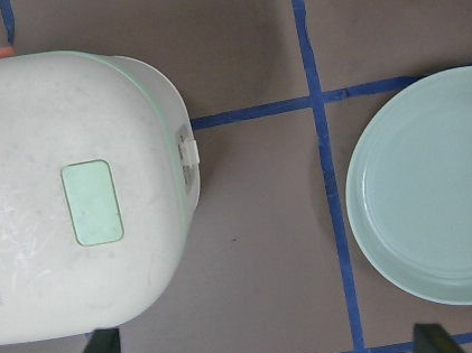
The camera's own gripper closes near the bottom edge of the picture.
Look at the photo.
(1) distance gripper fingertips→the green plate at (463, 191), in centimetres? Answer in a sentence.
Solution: The green plate at (463, 191) sits 34.4 cm from the gripper's fingertips.
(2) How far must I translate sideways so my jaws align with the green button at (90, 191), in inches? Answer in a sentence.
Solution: For the fingers to line up with the green button at (90, 191), the hand should shift 3.3 in left.
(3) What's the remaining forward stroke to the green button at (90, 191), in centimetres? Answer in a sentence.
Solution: The approach depth from the fingertips to the green button at (90, 191) is about 11.9 cm.
